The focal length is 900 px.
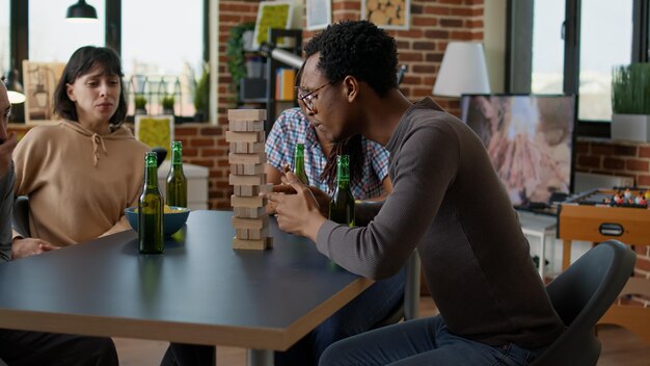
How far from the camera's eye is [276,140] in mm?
3342

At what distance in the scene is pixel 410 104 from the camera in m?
1.97

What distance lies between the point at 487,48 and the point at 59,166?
344cm

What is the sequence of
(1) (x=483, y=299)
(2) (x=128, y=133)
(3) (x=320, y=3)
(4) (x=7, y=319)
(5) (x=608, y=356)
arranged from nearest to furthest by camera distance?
(4) (x=7, y=319), (1) (x=483, y=299), (2) (x=128, y=133), (5) (x=608, y=356), (3) (x=320, y=3)

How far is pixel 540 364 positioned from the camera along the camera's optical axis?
174 centimetres

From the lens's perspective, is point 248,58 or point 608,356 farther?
point 248,58

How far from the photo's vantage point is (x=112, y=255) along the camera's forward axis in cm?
205

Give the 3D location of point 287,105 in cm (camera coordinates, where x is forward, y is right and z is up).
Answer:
(630, -27, 54)

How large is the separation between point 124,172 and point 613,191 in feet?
7.43

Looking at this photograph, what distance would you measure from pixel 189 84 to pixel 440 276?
524cm

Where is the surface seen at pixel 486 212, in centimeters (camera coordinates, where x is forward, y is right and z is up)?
(181, 32, -6)

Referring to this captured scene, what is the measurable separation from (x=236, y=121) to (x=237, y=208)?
0.67 ft

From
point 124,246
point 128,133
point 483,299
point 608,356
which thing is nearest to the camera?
point 483,299

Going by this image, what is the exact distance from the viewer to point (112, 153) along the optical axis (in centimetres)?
305

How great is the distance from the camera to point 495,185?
6.05 feet

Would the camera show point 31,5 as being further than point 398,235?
Yes

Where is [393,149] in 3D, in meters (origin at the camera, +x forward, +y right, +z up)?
(1.90, 0.14, 0.07)

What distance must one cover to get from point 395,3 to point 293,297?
159 inches

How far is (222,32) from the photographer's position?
6742 millimetres

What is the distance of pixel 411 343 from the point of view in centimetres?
205

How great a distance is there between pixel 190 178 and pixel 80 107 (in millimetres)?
2606

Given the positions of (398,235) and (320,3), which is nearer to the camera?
(398,235)

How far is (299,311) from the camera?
152 centimetres
